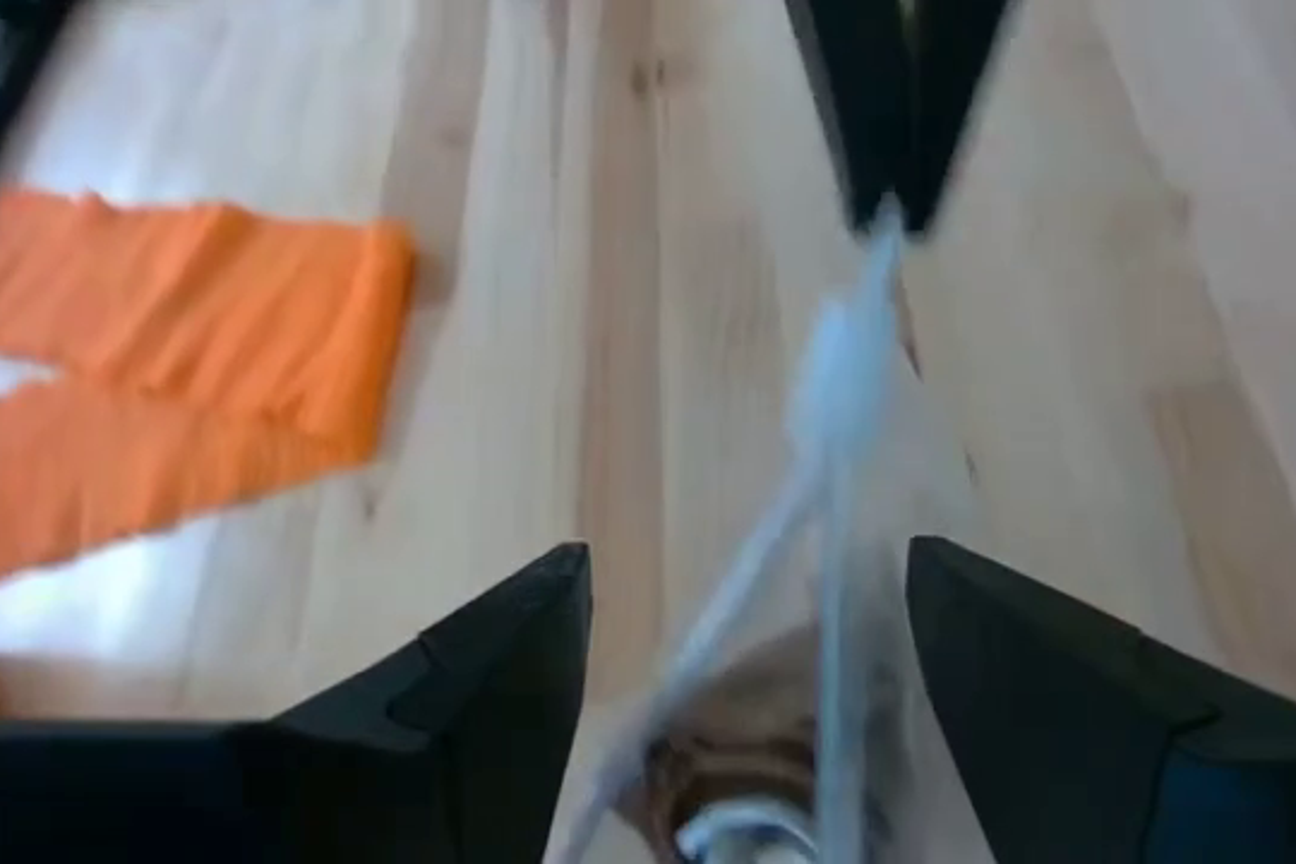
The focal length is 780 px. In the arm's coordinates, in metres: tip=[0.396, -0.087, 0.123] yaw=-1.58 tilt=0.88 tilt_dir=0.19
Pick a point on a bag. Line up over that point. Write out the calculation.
Bag: pixel (819, 457)
Going straight down, the gripper lands at: (817, 721)
Error right in the picture ≈ 0.008 m
Error up in the picture ≈ 0.079 m
Picture right, in the arm's axes = (cos(yaw), sin(yaw)) = (cos(-1.58), sin(-1.58)) = (-0.009, -1.000)
Picture up, in the arm's axes = (-sin(yaw), cos(yaw)) = (1.000, -0.009)
Move = error right × picture right + error up × picture up = 0.008 × (-0.009, -1.000) + 0.079 × (1.000, -0.009) = (0.079, -0.009) m
Target = tip + move = (0.396, -0.087) + (0.079, -0.009) = (0.475, -0.096) m
Distance to move = √(0.079² + (-0.009)²) = 0.080 m
Lined up before moving (within 0.02 m)? 0.080 ≥ 0.02, so no
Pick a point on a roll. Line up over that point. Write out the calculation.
Roll: pixel (714, 793)
Going straight down, the gripper lands at: (817, 721)
Error right in the picture ≈ -0.030 m
Error up in the picture ≈ -0.018 m
Picture right, in the arm's axes = (cos(yaw), sin(yaw)) = (cos(-1.58), sin(-1.58)) = (-0.009, -1.000)
Picture up, in the arm's axes = (-sin(yaw), cos(yaw)) = (1.000, -0.009)
Move = error right × picture right + error up × picture up = -0.030 × (-0.009, -1.000) + (-0.018) × (1.000, -0.009) = (-0.018, 0.030) m
Target = tip + move = (0.396, -0.087) + (-0.018, 0.030) = (0.378, -0.057) m
Distance to move = √((-0.018)² + 0.030²) = 0.035 m
Lined up before moving (within 0.02 m)? 0.035 ≥ 0.02, so no
